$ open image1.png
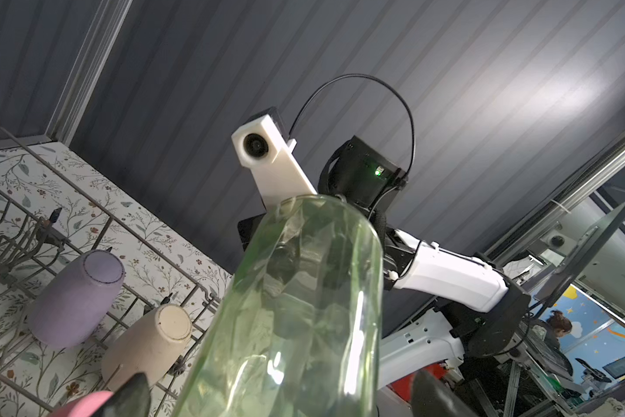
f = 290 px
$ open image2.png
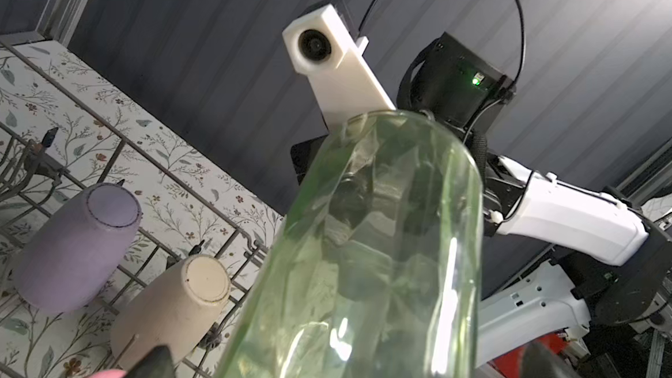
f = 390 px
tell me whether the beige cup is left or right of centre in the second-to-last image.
left
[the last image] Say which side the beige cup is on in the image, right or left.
left
